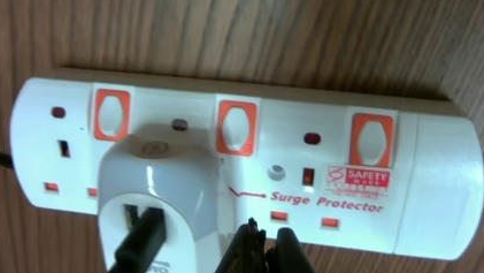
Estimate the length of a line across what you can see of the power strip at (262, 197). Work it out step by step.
Physical span: about 20.4 cm
Opposite edges: (19, 177), (479, 216)
Apparent span = sqrt((479 - 19)^2 + (216 - 177)^2) = 462 px
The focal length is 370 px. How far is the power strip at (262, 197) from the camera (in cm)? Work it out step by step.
Depth = focal length * physical span / apparent span = 370 * 20.4 / 462 = 16.3 cm
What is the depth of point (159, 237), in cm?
12.5
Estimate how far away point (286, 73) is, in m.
0.166
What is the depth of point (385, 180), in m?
0.149
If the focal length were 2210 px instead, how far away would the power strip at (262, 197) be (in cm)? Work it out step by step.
Depth = focal length * physical span / apparent span = 2210 * 20.4 / 462 = 97.6 cm
